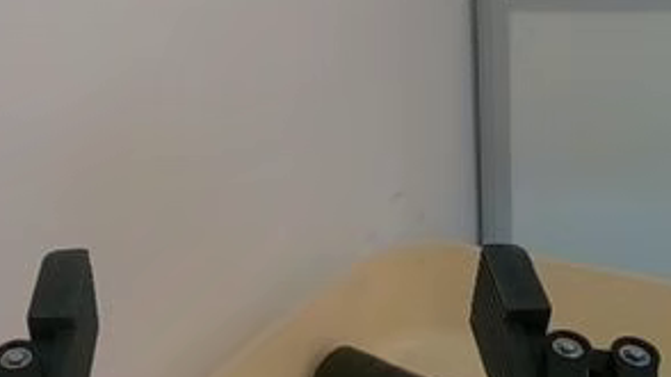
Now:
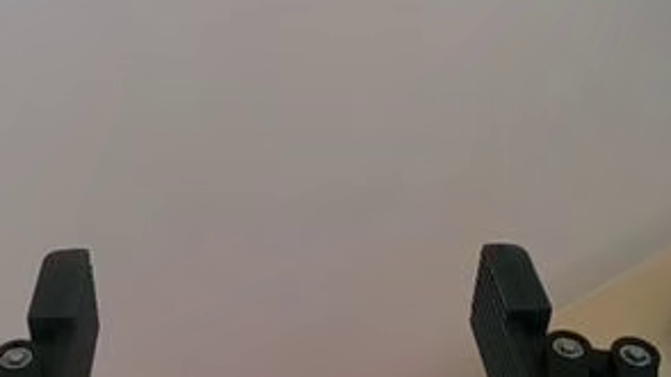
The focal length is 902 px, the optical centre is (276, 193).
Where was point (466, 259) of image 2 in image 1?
hidden
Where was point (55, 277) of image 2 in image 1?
on the gripper
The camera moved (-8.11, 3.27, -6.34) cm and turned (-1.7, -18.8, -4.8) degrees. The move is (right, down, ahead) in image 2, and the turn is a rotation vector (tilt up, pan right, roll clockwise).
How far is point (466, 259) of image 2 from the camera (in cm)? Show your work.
Match in image 1: hidden, so can't triangulate
Estimated depth ≈ 57.3 cm
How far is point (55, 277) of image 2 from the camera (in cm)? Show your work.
Match in image 1: it moves with the camera, so can't triangulate
Estimated depth ≈ 17.2 cm
